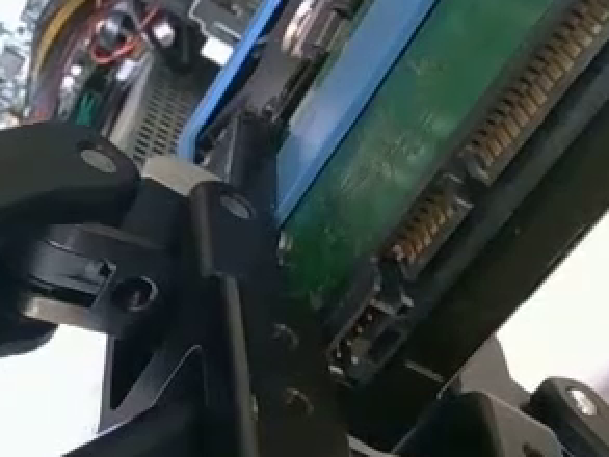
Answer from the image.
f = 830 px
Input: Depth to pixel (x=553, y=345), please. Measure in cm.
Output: Approximately 55cm.
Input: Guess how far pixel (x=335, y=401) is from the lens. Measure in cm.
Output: Estimated at 9cm.
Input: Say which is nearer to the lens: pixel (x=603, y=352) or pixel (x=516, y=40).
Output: The nearer one is pixel (x=516, y=40).
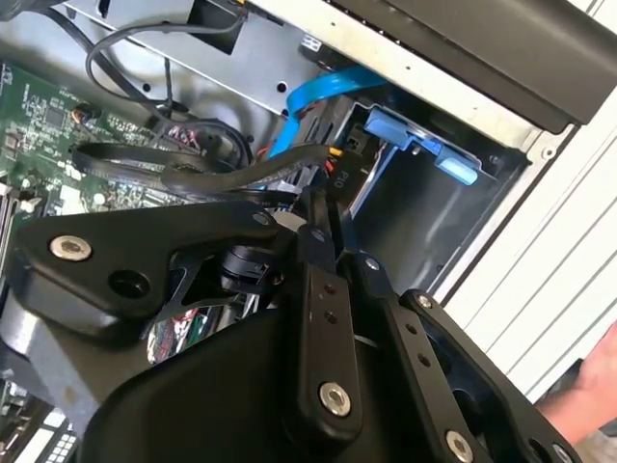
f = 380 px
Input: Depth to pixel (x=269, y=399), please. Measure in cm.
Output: Approximately 7cm.
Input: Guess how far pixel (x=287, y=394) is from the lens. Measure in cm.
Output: Estimated at 7cm.
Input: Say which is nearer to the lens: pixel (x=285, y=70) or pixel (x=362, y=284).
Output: The nearer one is pixel (x=362, y=284).
